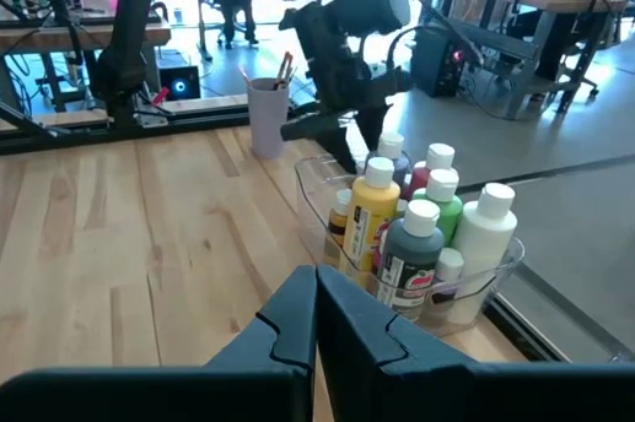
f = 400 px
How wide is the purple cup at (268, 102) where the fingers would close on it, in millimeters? Roughly 66 mm
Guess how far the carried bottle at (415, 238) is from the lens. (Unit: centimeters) Roughly 34.1 cm
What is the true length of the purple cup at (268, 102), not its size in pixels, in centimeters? Roughly 14.1 cm
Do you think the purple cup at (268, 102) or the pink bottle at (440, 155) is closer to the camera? The pink bottle
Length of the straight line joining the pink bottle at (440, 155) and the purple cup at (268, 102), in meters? Roughly 0.353 m
